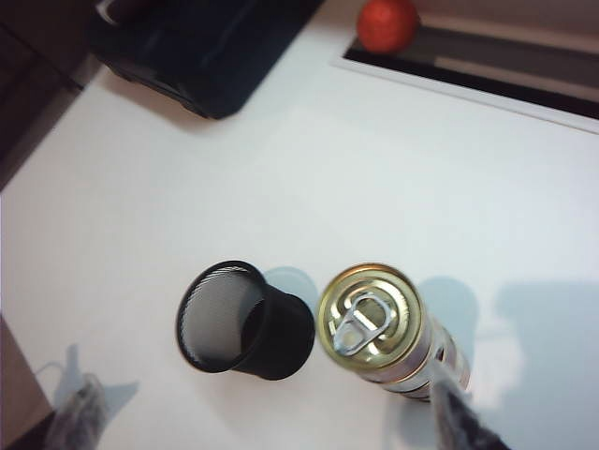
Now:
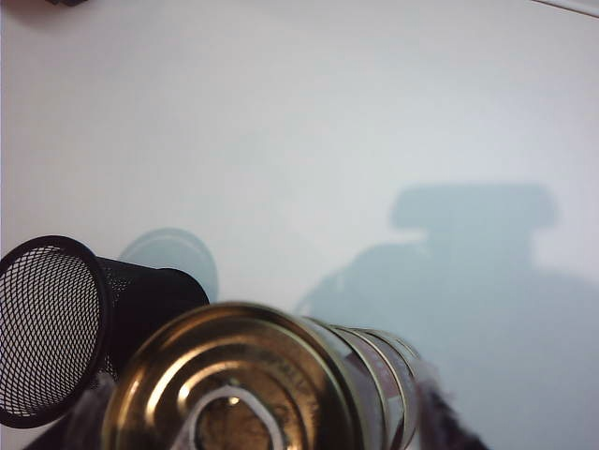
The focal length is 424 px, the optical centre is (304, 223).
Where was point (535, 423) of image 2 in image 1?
[545, 395]
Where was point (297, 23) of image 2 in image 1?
[376, 133]
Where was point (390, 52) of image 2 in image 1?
[441, 152]
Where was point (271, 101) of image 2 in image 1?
[359, 183]
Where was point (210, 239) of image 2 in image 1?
[315, 274]
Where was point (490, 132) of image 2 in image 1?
[510, 204]
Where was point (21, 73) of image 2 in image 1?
[181, 163]
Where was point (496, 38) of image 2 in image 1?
[513, 143]
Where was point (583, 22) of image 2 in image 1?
[573, 132]
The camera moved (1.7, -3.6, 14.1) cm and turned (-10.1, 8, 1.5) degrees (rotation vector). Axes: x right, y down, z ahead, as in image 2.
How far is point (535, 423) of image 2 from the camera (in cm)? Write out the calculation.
In image 1: (545, 395)
Lens distortion: small
Corrected for the turn = (545, 395) rotated by (10.1, -8, -1.5) degrees = (465, 300)
Disparity in y = 300 - 423 = -123 px
Pixels from centre = 300 - 223 = 77 px
Depth = (focal length * move down - pixels from centre * move ahead) / disparity = (424 * (-3.6) - 77 * 14.1) / (-123) = (-1526.4 - 1085.7) / (-123) = -2612.1 / (-123) = 21.2 cm
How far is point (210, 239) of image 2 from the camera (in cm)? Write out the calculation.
In image 1: (315, 274)
Lens distortion: small
Corrected for the turn = (315, 274) rotated by (10.1, -8, -1.5) degrees = (256, 199)
Disparity in x = 256 - 210 = 46 px
Pixels from centre = 256 - 304 = -48 px
Depth = (focal length * move right - pixels from centre * move ahead) / disparity = (424 * 1.7 - (-48) * 14.1) / 46 = (720.8 - (-676.8)) / 46 = 1397.6 / 46 = 30.4 cm
